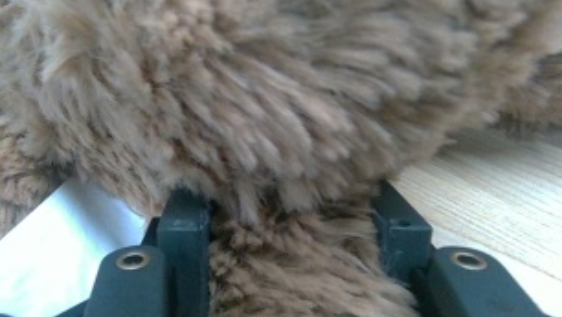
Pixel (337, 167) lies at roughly 3.2 inches from the camera.
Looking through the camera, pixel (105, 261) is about 2.6 inches away.
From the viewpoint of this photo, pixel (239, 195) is 3.2 inches away.
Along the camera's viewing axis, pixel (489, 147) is 5.3 inches out.
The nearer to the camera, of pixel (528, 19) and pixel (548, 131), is pixel (528, 19).
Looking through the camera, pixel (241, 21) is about 2.8 inches away.
